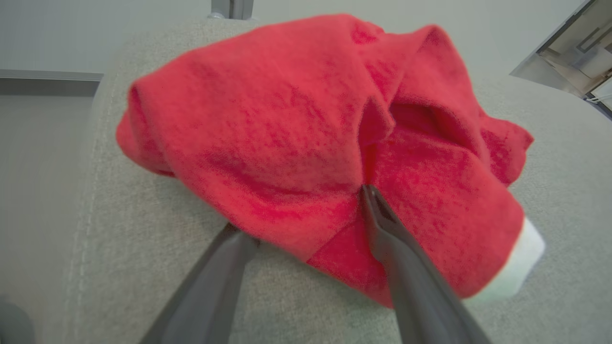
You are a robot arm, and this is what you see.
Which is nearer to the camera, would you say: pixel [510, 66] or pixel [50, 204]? Pixel [50, 204].
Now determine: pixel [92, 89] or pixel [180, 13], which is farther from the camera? Pixel [92, 89].
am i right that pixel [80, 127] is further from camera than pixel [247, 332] Yep.
